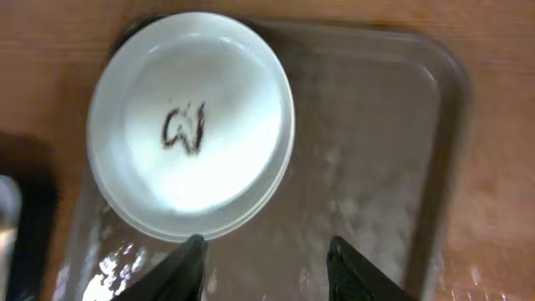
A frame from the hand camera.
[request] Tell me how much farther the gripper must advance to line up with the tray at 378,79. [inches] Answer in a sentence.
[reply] Looking down the gripper's axis, the fingertips are behind the tray at 378,79 by 5.8 inches.
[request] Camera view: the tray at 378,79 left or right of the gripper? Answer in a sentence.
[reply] The tray at 378,79 lies to the gripper's right.
